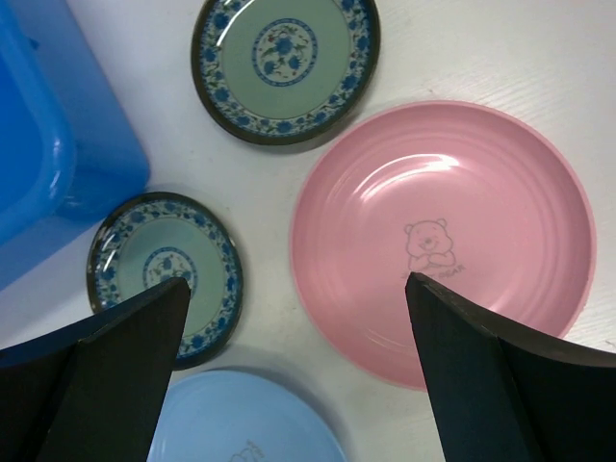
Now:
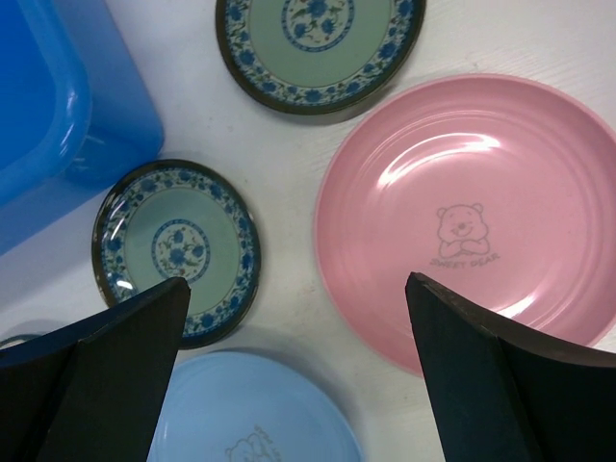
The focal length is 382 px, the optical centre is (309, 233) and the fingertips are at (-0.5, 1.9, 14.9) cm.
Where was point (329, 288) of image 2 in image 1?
[308, 305]
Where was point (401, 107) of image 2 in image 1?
[365, 133]
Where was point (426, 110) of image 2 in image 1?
[389, 134]
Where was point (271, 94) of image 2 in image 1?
[246, 127]
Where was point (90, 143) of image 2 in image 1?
[79, 182]
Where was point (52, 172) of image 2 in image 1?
[43, 214]
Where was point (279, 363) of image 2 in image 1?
[267, 380]
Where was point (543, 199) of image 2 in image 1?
[501, 212]
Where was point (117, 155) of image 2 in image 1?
[106, 190]
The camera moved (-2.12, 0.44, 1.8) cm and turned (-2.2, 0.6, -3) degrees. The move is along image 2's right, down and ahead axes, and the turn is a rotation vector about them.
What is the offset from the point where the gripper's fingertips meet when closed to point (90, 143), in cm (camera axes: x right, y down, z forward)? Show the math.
Match in image 1: (79, 182)
Lens distortion: small, but the parallax is too slight for a reliable depth
Depth ~ 23.8 cm
Right of the camera ~ -13.8 cm
Down from the camera ~ -5.7 cm
Offset = (right, down, depth) - fingertips = (-13.8, -5.7, 23.8) - (-0.5, 1.9, 14.9) = (-13.3, -7.6, 8.9) cm
If I closed now, would that point be between the fingertips? no
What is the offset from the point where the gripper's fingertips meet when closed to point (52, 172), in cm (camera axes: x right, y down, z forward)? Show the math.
Match in image 1: (43, 214)
Lens distortion: small, but the parallax is too slight for a reliable depth
Depth ~ 19.5 cm
Right of the camera ~ -13.3 cm
Down from the camera ~ -3.2 cm
Offset = (right, down, depth) - fingertips = (-13.3, -3.2, 19.5) - (-0.5, 1.9, 14.9) = (-12.8, -5.1, 4.6) cm
If I closed now, would that point be between the fingertips? no
